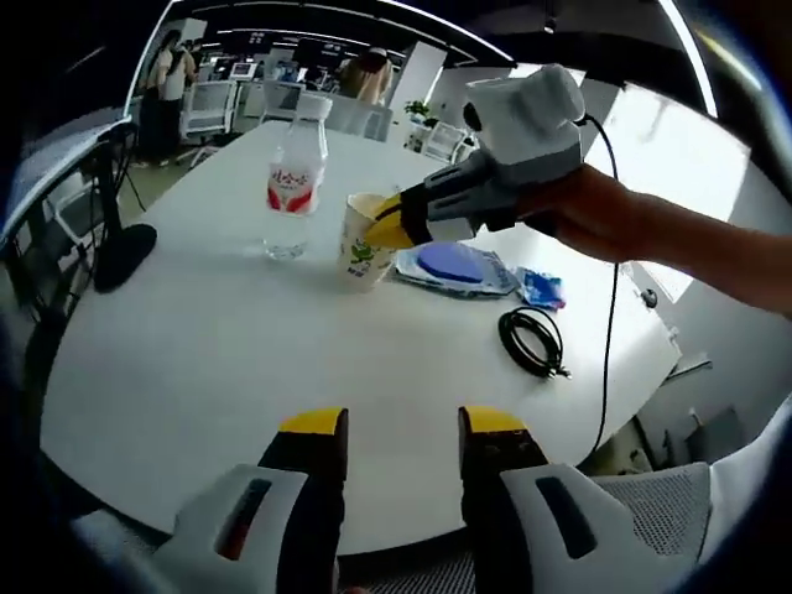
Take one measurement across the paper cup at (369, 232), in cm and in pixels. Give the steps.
Physical span ≈ 9.9 cm
Edges: (362, 290), (374, 194)
Span in the image = √((374 − 362)² + (290 − 194)²) = 97 px
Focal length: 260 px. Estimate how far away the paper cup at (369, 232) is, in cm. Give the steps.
Depth = focal length × physical span ÷ span in the image = 260 × 9.9 ÷ 97 = 26.5 cm
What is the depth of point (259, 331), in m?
0.195
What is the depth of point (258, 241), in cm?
27.0
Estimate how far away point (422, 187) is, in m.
0.203
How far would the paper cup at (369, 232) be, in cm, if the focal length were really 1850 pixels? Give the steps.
Depth = focal length × physical span ÷ span in the image = 1850 × 9.9 ÷ 97 = 188.8 cm
